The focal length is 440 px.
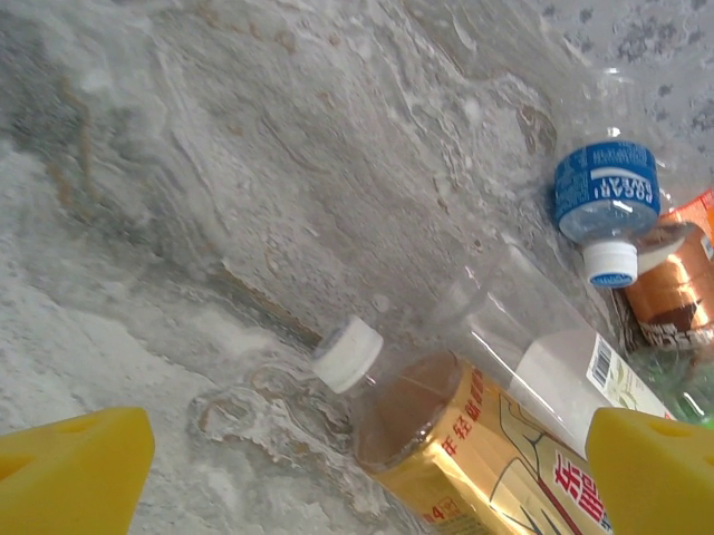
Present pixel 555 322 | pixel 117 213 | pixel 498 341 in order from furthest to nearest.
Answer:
pixel 555 322 > pixel 498 341 > pixel 117 213

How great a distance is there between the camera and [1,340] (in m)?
0.163

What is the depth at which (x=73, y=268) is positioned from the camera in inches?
7.06

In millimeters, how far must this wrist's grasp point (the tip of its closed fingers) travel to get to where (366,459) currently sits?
94

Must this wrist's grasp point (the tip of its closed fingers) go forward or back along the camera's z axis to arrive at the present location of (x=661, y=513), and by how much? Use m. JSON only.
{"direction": "back", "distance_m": 0.022}

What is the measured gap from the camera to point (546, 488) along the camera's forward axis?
17.1cm

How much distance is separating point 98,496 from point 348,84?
0.835 ft

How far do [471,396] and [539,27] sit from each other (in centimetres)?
37.2

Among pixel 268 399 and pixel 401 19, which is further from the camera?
pixel 401 19

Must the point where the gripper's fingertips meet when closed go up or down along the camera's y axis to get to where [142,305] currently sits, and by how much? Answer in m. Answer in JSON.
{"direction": "up", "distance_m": 0.019}

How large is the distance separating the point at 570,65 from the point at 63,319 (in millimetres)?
438

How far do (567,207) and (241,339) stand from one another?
0.228 meters

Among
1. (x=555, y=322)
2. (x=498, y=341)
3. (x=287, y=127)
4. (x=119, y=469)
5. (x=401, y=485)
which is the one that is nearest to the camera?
(x=119, y=469)

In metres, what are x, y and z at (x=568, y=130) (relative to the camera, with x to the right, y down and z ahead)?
(0.151, -0.100, 0.318)

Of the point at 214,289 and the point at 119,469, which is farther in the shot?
the point at 214,289

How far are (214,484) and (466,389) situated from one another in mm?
111

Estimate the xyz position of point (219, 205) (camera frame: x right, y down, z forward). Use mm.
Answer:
(-70, -31, 215)

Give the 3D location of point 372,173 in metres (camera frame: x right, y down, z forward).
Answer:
(0.006, -0.057, 0.262)

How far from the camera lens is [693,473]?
0.209 feet

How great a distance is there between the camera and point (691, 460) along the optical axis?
0.216 feet

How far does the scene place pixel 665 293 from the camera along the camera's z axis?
11.41 inches

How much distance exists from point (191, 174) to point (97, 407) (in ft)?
0.364

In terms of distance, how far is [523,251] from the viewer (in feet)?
0.987

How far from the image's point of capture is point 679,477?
0.217 ft

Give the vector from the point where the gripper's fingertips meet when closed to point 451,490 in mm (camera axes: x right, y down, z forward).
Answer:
(32, 48, 70)

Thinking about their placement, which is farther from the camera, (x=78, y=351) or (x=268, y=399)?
(x=268, y=399)

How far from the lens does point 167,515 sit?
0.170m
